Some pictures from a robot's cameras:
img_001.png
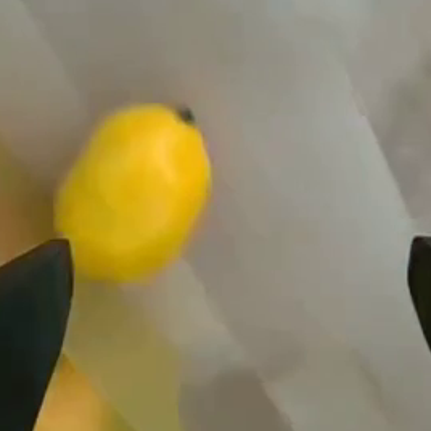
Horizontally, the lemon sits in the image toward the left.
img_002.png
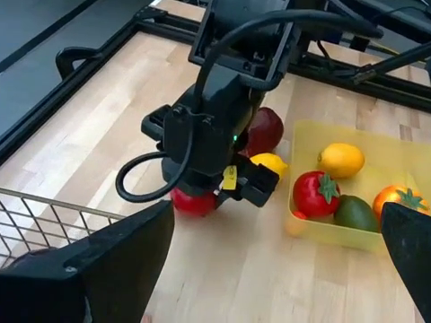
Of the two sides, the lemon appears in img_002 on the right.
